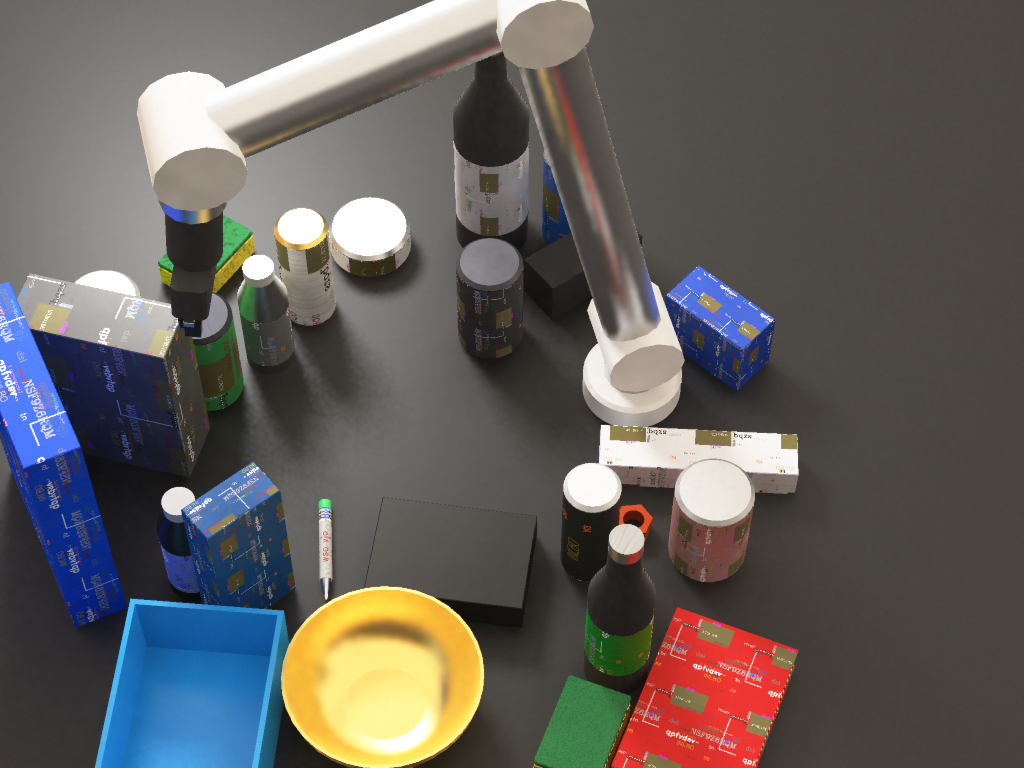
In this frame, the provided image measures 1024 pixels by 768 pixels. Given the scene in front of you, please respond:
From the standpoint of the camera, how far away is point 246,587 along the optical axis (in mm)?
2057

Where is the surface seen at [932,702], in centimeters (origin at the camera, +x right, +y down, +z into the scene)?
(38.6, 29.2, 205.8)

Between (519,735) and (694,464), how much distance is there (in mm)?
296

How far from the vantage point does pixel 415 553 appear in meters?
2.103

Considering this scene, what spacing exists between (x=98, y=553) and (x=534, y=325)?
0.530 meters

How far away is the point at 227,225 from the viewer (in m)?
2.332

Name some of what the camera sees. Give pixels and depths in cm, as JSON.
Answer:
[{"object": "bottle", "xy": [620, 615], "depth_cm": 194.2}]

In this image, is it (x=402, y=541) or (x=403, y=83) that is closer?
(x=403, y=83)

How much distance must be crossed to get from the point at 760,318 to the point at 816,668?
0.359m

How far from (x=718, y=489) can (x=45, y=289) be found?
0.648 meters

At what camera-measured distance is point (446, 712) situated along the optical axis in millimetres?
2038

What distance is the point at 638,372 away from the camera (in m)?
2.158

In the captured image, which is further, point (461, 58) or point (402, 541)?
point (402, 541)

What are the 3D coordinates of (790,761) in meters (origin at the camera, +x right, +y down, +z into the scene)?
(0.252, 0.341, 2.024)

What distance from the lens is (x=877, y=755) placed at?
6.652ft

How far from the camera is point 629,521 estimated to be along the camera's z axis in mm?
2168

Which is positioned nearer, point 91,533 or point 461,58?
point 461,58

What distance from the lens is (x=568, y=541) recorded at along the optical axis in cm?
208.2
